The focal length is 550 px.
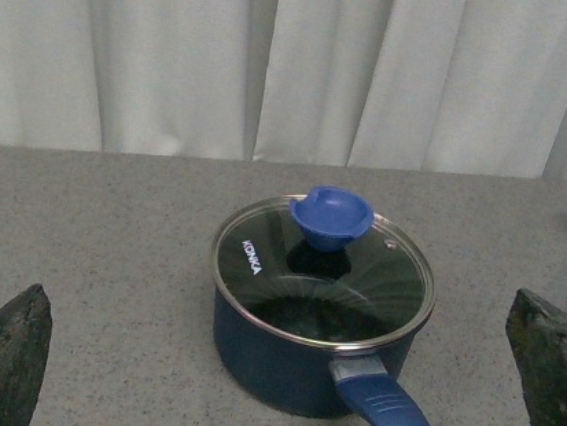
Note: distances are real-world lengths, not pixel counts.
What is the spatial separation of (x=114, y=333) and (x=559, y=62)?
58.5cm

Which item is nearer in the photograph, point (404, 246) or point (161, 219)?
point (404, 246)

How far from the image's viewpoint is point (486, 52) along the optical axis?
66.4 cm

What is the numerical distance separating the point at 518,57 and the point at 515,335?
0.639 meters

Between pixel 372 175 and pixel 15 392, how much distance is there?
0.666m

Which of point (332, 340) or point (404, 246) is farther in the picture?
point (404, 246)

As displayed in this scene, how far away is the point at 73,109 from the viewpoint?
25.86 inches

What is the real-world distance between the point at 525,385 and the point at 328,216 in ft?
1.001

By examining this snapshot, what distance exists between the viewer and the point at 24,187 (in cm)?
60.8

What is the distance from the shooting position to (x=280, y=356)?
0.370 meters

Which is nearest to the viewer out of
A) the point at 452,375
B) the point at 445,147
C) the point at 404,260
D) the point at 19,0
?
the point at 404,260

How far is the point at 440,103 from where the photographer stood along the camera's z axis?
69.9 cm

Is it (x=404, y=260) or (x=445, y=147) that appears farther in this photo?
(x=445, y=147)

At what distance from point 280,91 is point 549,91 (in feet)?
1.079

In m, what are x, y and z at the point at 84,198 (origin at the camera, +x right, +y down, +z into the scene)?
(-0.226, -0.016, 0.604)

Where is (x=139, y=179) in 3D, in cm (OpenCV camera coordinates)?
(-17.5, -4.1, 65.0)

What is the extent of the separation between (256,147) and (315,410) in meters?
0.383

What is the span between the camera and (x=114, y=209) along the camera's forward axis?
593 millimetres

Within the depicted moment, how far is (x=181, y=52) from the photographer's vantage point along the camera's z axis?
0.621 m

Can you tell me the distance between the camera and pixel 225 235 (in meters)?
0.433

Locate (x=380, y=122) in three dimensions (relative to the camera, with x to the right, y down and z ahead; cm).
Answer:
(11.9, -11.1, 69.3)

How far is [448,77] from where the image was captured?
683mm

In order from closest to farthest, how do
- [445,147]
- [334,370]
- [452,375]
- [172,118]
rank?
[334,370]
[452,375]
[172,118]
[445,147]
